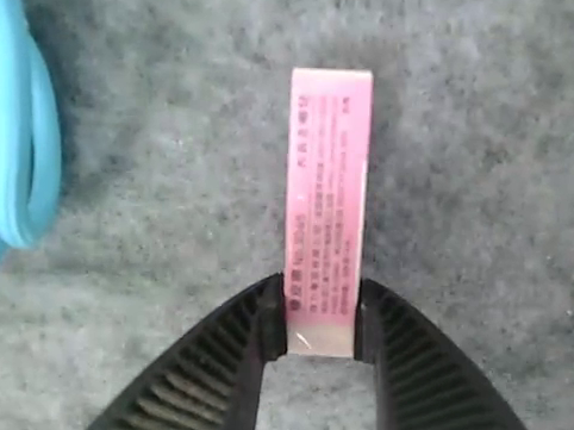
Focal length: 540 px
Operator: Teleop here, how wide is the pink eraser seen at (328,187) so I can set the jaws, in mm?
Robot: 17mm.
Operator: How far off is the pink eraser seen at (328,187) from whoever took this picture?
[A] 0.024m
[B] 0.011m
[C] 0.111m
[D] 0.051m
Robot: C
